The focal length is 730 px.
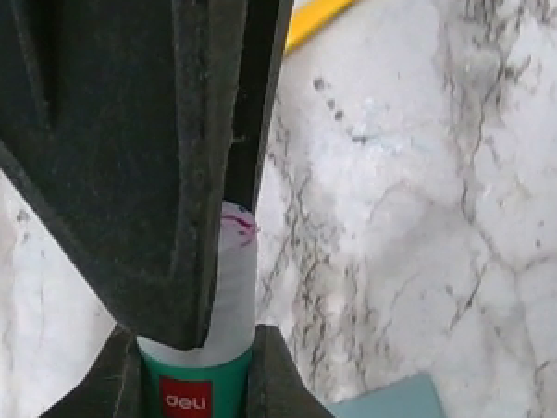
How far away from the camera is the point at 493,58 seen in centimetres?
34.5

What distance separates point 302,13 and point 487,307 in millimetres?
167

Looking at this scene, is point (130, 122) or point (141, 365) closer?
point (130, 122)

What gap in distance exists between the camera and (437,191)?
1.087 ft

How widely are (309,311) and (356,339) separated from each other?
24mm

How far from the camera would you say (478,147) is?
33.4 centimetres

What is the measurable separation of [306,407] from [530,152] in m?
0.258

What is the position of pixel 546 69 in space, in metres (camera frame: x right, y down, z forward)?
(0.121, -0.063, 0.338)

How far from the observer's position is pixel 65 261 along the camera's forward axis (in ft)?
1.183

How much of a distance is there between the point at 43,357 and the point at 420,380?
180mm

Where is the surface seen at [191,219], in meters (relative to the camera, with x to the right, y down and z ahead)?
(-0.011, 0.001, 0.093)

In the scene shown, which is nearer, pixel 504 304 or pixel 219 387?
pixel 219 387

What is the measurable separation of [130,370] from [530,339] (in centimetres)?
23.2

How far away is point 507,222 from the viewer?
1.052ft

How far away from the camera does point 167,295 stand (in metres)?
0.101

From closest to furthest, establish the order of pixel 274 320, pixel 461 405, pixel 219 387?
pixel 219 387 < pixel 461 405 < pixel 274 320

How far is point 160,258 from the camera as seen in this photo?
0.098 metres

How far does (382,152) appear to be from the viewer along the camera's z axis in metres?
0.342

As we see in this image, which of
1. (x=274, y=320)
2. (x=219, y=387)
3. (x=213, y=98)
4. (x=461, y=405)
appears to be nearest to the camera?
(x=213, y=98)

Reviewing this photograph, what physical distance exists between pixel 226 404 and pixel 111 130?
4.9 centimetres

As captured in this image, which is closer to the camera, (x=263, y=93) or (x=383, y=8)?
(x=263, y=93)

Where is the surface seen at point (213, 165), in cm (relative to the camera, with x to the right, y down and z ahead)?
(-0.8, -0.5, 9.0)

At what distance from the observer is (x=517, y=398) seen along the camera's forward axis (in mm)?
298
